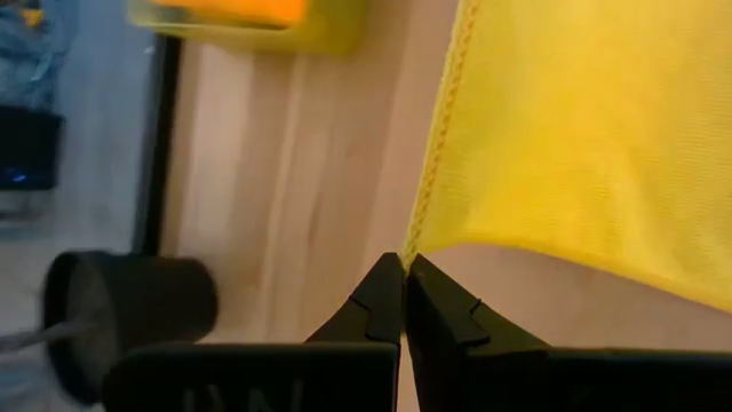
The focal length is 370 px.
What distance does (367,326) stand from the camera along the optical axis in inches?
2.51

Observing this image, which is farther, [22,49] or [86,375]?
[22,49]

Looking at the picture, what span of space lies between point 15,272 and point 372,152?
3337mm

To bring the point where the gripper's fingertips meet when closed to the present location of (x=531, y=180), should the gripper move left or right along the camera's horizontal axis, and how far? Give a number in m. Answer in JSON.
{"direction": "right", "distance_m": 0.076}

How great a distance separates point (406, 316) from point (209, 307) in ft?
0.962

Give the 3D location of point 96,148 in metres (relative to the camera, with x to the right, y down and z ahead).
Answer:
(-1.522, -0.346, 2.046)

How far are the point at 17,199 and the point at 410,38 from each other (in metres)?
3.187

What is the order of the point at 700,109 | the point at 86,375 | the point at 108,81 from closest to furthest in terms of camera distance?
the point at 700,109
the point at 86,375
the point at 108,81

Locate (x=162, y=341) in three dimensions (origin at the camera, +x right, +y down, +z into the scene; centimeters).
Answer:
(-15.4, 9.8, 27.5)

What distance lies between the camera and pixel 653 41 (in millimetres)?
180

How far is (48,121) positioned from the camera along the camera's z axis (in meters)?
2.202

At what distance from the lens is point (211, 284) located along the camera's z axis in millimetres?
343

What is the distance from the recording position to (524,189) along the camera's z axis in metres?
0.195

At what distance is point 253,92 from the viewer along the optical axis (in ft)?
1.047

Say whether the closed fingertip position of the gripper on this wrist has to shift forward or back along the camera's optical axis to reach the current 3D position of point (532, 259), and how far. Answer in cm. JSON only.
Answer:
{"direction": "forward", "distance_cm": 10.7}

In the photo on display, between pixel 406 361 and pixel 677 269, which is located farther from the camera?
pixel 406 361

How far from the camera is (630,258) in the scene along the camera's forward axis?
0.184 metres

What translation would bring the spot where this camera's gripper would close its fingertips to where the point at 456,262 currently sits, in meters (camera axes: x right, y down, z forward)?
(0.046, 0.015, 0.129)

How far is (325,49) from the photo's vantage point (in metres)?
0.262

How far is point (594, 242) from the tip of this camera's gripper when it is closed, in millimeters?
132

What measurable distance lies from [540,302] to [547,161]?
82 millimetres

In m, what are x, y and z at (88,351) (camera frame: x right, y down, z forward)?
(-0.220, 0.111, 0.287)

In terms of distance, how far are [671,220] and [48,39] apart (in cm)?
314.7

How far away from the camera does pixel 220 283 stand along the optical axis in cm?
34.5

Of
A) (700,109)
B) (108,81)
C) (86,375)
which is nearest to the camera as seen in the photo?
(700,109)

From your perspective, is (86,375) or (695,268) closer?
(695,268)

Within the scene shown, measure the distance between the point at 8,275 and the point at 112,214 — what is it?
52.67 inches
